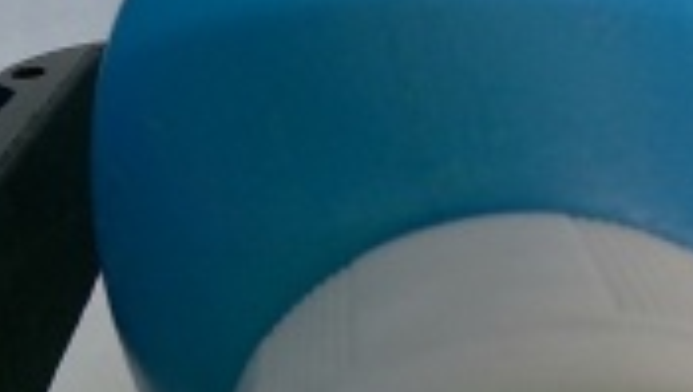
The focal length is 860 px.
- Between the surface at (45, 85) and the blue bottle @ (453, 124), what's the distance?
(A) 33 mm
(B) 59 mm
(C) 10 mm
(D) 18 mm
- B
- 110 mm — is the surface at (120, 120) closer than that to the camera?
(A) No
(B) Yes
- B
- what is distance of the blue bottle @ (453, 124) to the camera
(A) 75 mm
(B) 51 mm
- A
